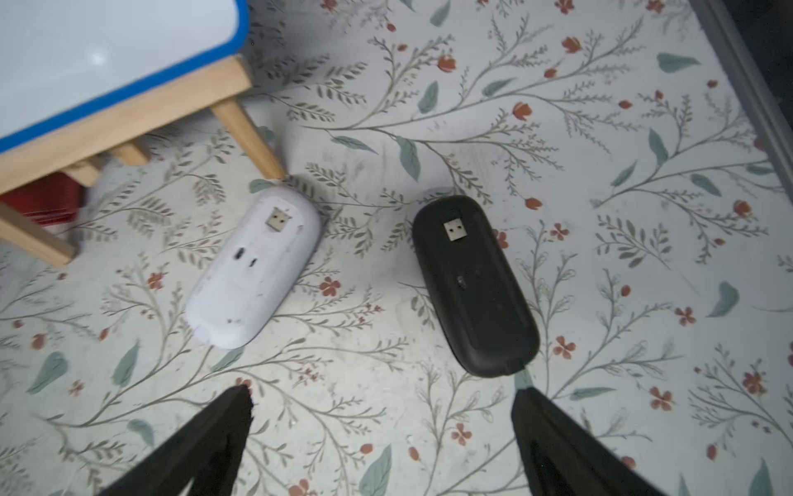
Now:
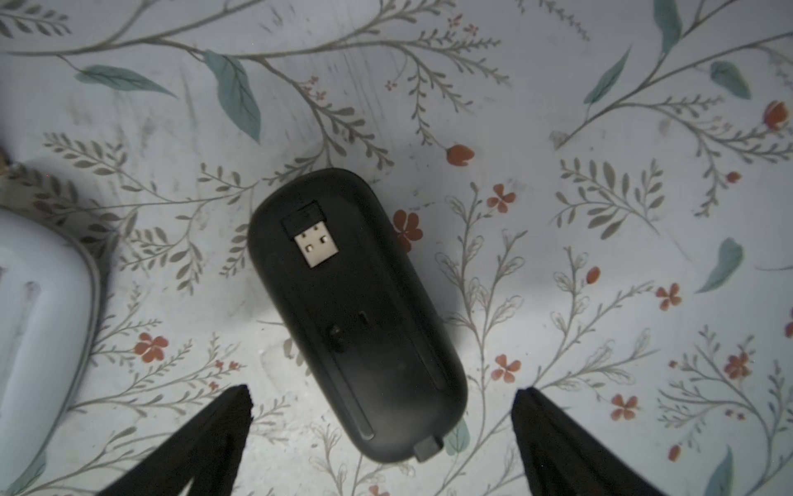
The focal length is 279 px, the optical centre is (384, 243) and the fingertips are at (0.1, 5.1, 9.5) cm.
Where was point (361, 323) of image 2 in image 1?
[476, 277]
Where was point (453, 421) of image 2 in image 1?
[531, 357]
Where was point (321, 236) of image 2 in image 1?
[458, 225]
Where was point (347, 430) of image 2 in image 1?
[458, 352]
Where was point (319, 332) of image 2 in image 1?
[451, 277]
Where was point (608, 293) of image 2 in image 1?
[638, 305]
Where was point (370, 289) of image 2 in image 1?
[483, 260]
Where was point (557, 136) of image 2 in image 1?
[594, 201]
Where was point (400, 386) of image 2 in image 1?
[499, 318]
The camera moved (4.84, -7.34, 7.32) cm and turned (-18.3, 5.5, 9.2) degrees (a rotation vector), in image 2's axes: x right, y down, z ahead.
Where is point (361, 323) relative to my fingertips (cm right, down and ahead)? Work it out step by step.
Same point in image 1: (476, 277)
Lens distortion: small
With the camera's turn undone = (476, 277) rotated by (18.3, -5.5, -9.2) degrees = (446, 175)
Shift in y = 175 - 323 = -148 px
Pixels from centre = 175 - 243 = -68 px
Depth = (focal length · move down - pixels from centre · move ahead) / shift = (279 · (-7.34) - (-68) · 7.32) / (-148) = (-2047.86 - (-497.76)) / (-148) = -1550.1 / (-148) = 10.5 cm
Right of the camera ≈ -0.8 cm
Down from the camera ≈ 2.8 cm
Offset = (right, down, depth) - fingertips = (-0.8, 2.8, 10.5) - (0.1, 5.1, 9.5) = (-0.9, -2.3, 1.0) cm
Between the fingers? no
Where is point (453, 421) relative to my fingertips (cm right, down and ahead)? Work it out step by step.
Same point in image 1: (531, 357)
Lens distortion: small
With the camera's turn undone = (531, 357) rotated by (18.3, -5.5, -9.2) degrees = (499, 240)
Shift in y = 240 - 421 = -181 px
Pixels from centre = 240 - 243 = -3 px
Depth = (focal length · move down - pixels from centre · move ahead) / shift = (279 · (-7.34) - (-3) · 7.32) / (-181) = (-2047.86 - (-21.96)) / (-181) = -2025.9 / (-181) = 11.2 cm
Right of the camera ≈ 2.8 cm
Down from the camera ≈ 6.7 cm
Offset = (right, down, depth) - fingertips = (2.8, 6.7, 11.2) - (0.1, 5.1, 9.5) = (2.7, 1.6, 1.7) cm
Between the fingers? no
